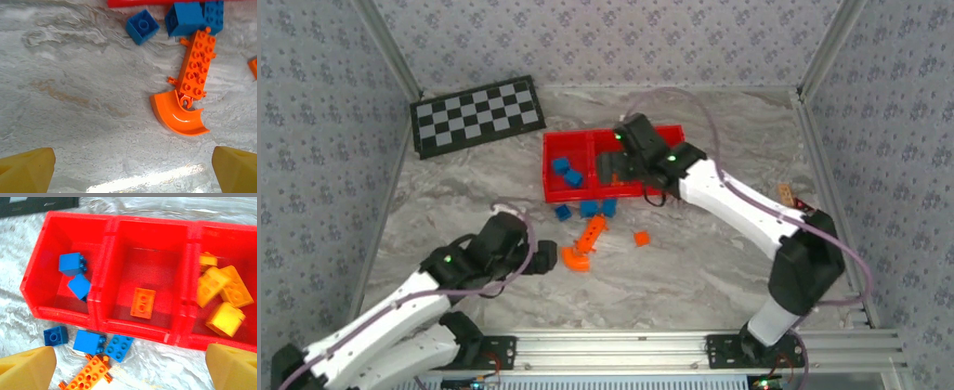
- Can you confirm the jaws are lined up with the long orange brick located at (196, 64) to within 40 millimetres?
= no
- For this image, determine the depth of the long orange brick located at (196, 64). I need it in mm. Number only.
= 208
